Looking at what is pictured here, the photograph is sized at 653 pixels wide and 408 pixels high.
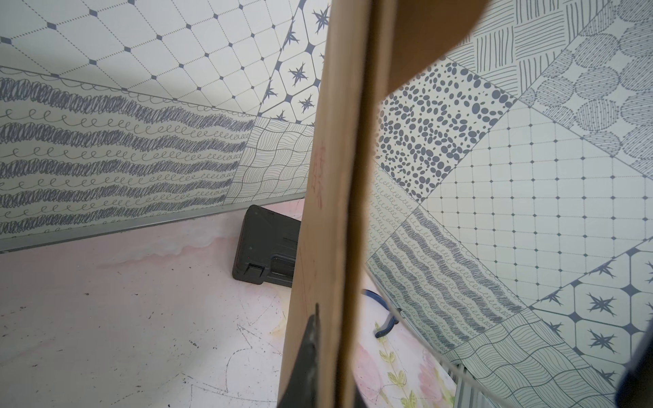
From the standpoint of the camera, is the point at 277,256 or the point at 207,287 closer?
the point at 207,287

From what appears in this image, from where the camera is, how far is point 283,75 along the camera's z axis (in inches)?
20.00

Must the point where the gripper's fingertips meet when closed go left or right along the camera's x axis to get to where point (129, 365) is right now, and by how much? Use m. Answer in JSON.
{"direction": "left", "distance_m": 0.281}

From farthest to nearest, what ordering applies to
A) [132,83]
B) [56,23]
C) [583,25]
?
[583,25] > [132,83] > [56,23]

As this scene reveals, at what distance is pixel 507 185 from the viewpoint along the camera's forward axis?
58.4 centimetres

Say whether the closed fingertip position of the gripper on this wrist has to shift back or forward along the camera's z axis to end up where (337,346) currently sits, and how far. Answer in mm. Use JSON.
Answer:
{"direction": "back", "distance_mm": 27}

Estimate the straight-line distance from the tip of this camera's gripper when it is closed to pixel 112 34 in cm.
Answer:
42.0

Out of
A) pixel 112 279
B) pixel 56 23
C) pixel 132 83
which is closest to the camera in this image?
pixel 56 23

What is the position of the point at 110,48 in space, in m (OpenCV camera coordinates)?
(-0.281, -0.186, 0.303)

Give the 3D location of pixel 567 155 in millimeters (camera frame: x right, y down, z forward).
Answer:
(550, -91, 511)

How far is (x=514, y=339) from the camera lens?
24.14 inches

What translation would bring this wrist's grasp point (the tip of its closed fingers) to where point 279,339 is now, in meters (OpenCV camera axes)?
(-0.087, 0.222, 0.375)

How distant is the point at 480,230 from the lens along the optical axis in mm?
630

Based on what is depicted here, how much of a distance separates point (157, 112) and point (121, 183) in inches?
6.07

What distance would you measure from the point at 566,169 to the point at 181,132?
32.59 inches

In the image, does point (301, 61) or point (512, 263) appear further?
point (512, 263)

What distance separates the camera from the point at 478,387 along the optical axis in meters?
0.668

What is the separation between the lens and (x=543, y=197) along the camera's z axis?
0.545 metres

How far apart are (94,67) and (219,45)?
172 mm

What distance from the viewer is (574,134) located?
502mm

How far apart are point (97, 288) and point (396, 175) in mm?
759

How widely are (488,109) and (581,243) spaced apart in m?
0.355

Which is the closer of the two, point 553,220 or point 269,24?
point 269,24

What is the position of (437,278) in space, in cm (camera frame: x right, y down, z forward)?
(36.2, 23.5, 71.5)

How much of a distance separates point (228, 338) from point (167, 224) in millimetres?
272

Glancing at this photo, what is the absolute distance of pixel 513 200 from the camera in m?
0.580

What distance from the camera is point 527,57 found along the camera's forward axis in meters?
0.536
